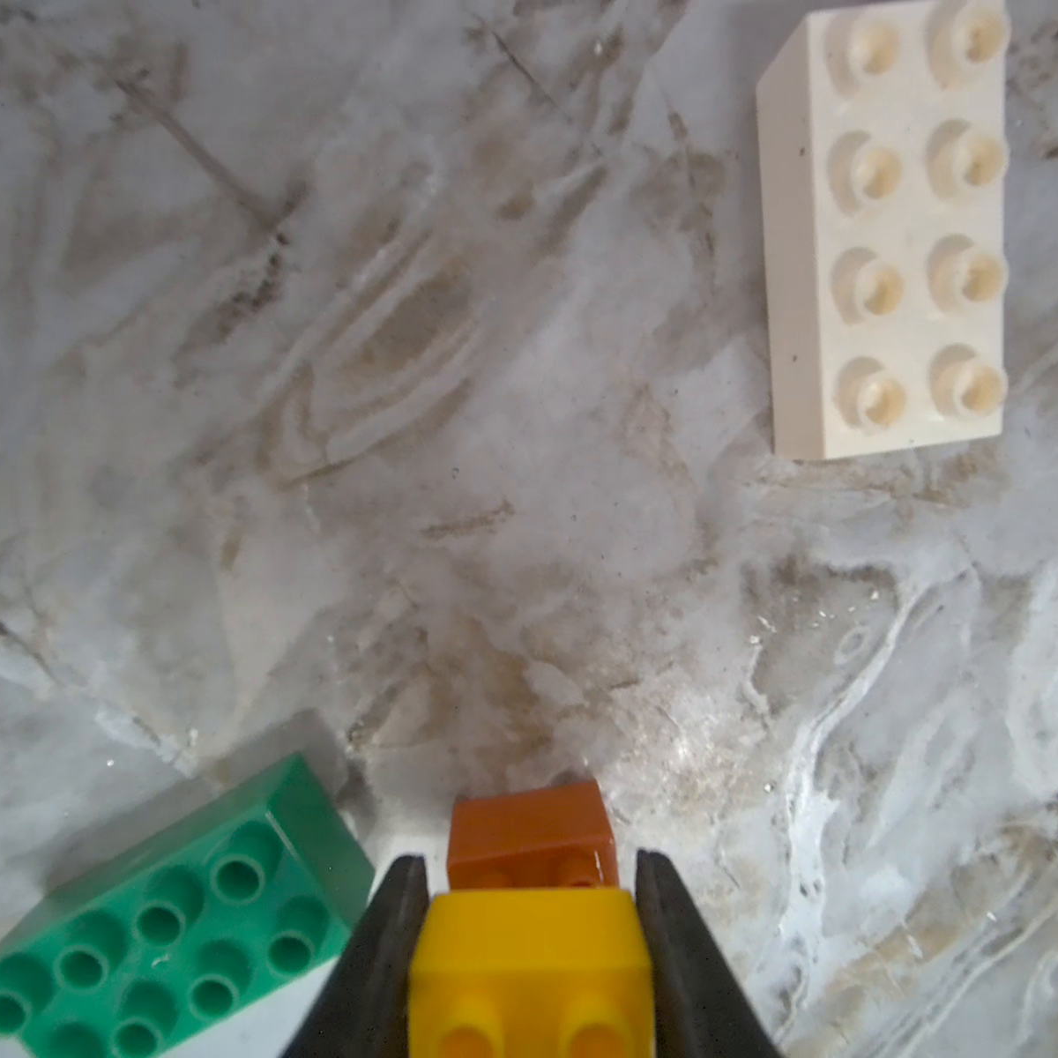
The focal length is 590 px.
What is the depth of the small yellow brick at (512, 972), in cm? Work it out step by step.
Physical size: about 2.9 cm
Endpoints: (411, 972), (651, 972)
Size in the image = 651 - 411 = 240 px
Distance from the camera = focal length * physical size / size in the image = 590 * 2.9 / 240 = 7.1 cm
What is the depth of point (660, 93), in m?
0.109
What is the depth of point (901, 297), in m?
0.095
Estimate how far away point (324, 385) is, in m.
0.113
